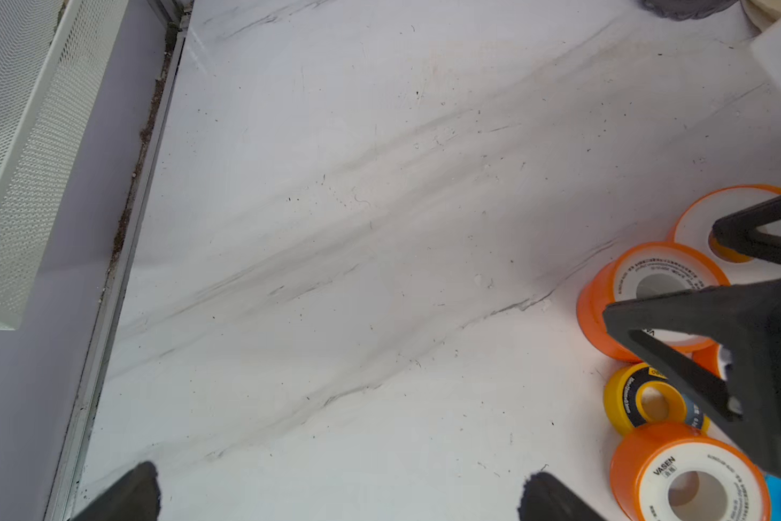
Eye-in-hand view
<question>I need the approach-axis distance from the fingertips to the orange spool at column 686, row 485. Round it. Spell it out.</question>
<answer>nine centimetres</answer>
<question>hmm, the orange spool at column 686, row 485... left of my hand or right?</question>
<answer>right</answer>
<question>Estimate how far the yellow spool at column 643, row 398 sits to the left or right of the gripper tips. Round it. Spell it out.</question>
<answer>right: twenty centimetres</answer>
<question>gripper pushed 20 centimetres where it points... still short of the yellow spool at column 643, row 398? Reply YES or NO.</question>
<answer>NO</answer>
